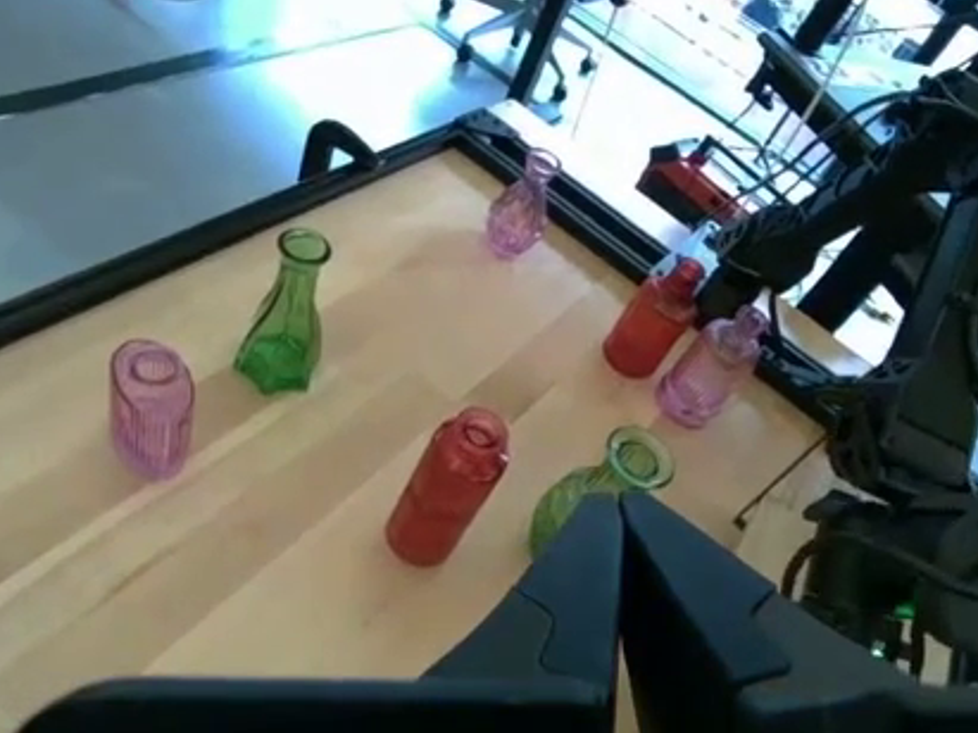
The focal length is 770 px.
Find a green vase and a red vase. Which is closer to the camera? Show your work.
Green vase: at (636, 467), depth ≈ 52.4 cm
Red vase: at (462, 465), depth ≈ 47.4 cm
Compare the depths: 47.4 < 52.4
Closer to the camera: red vase
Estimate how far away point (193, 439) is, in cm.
54.1
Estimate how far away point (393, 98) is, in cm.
253.6
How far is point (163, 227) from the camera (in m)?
1.787
